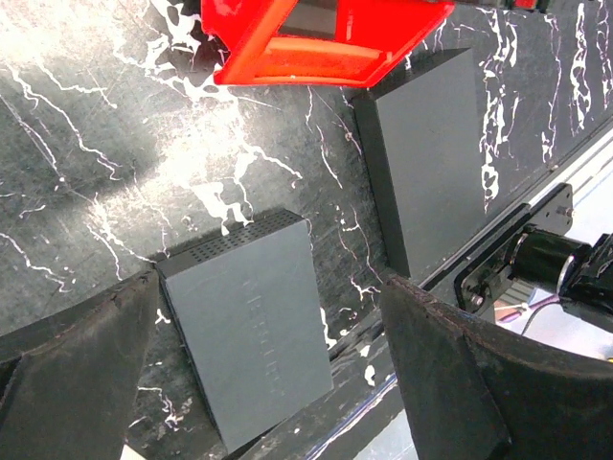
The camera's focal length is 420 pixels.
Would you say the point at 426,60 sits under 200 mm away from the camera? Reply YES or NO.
NO
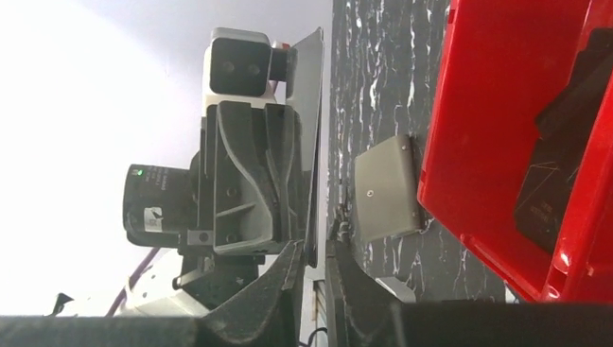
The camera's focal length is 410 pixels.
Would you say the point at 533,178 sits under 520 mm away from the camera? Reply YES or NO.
YES
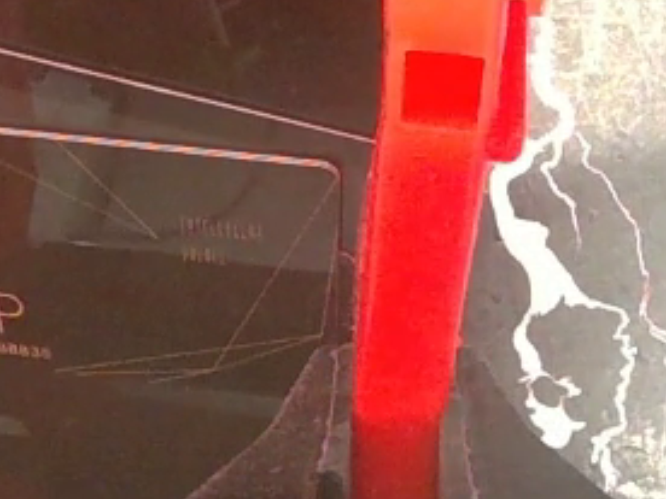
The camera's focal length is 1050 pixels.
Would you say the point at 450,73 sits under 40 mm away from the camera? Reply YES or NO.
NO
